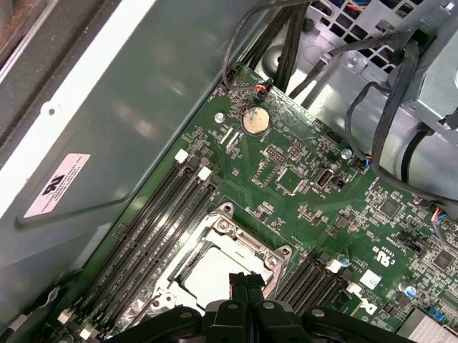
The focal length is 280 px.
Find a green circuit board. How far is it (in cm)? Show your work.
Pixel: (352, 216)
Edge pixels: (283, 282), (335, 135)
Size in the image = sqrt((335 - 283)**2 + (282 - 135)**2) = 156 px
Actual size ~ 12.0 cm
Distance = focal length * actual size / size in the image = 280 * 12.0 / 156 = 21.5 cm
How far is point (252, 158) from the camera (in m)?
0.218
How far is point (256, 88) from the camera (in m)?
0.197
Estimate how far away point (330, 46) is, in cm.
23.2
